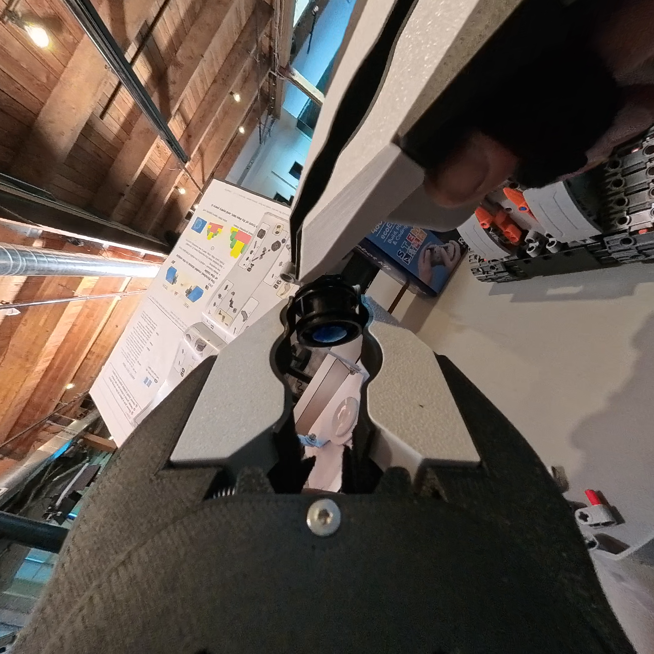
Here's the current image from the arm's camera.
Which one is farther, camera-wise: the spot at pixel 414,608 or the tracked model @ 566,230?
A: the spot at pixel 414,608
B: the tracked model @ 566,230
B
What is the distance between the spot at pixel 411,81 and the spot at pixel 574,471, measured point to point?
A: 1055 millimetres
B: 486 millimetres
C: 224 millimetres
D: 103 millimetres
C
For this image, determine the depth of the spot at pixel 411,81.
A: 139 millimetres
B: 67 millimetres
B
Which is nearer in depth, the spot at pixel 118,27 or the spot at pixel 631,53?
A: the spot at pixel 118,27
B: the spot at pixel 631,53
B
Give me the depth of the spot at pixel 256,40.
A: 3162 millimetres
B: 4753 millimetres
B
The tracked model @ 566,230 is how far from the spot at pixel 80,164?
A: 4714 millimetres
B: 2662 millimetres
A
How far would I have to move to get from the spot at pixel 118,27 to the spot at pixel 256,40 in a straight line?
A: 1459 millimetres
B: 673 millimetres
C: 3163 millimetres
C
